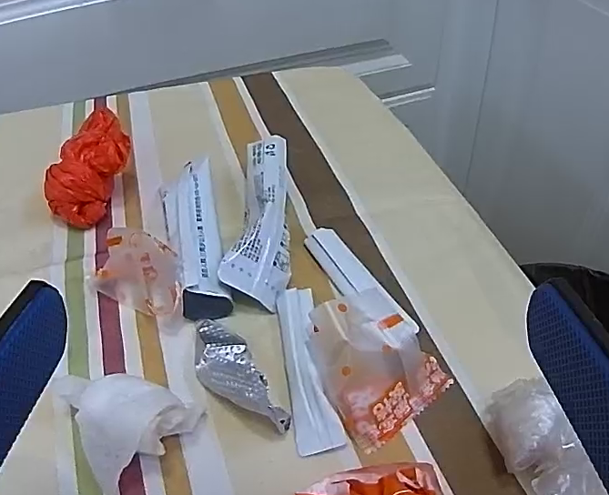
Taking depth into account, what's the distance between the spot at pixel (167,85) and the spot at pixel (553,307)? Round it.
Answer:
60 centimeters
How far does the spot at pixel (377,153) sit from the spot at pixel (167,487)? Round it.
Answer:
28 centimeters
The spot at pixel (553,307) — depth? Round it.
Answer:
10 centimeters
